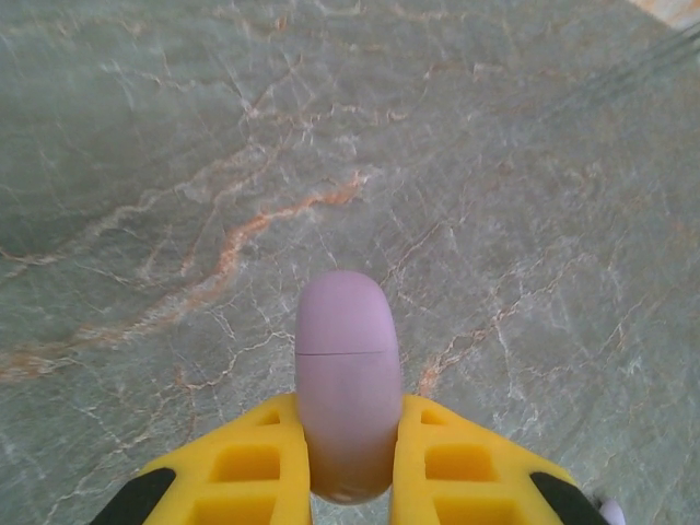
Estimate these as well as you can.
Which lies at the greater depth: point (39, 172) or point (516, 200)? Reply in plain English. Of point (39, 172) and point (516, 200), the more distant from the viewpoint is point (516, 200).
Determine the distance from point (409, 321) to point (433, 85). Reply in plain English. The Euclidean distance from point (409, 321) to point (433, 85) measures 14.6cm.
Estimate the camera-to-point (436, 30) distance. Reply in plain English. The distance from the camera to point (436, 30) is 27.3cm.
